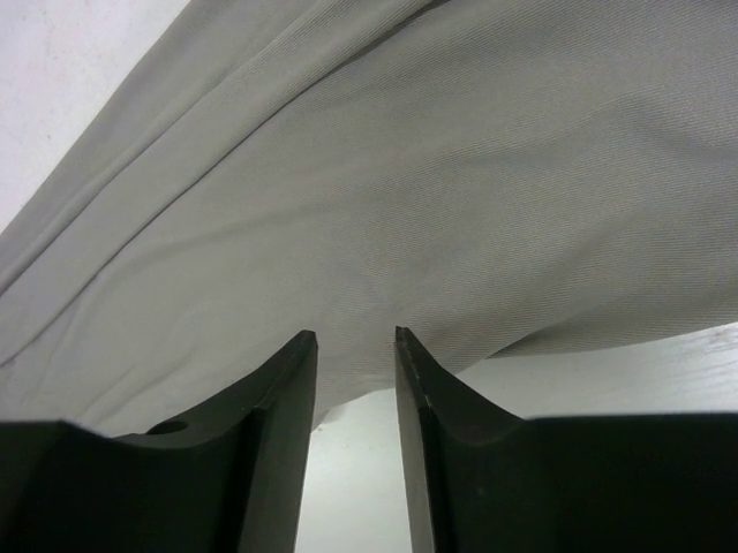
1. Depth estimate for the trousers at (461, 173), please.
201 millimetres
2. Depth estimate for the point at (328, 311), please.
255 millimetres
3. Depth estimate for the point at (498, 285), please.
206 millimetres
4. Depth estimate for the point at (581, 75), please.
171 millimetres
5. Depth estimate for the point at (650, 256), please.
175 millimetres
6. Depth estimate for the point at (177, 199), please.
285 millimetres
